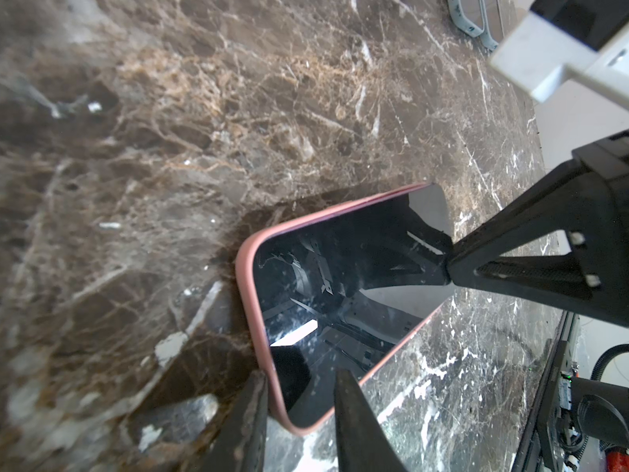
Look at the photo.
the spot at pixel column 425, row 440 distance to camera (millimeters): 167
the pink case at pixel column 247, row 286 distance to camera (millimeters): 89
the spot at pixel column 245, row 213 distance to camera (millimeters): 102
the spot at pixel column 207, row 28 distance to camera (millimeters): 99
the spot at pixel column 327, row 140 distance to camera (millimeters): 137
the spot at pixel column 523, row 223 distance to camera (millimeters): 139
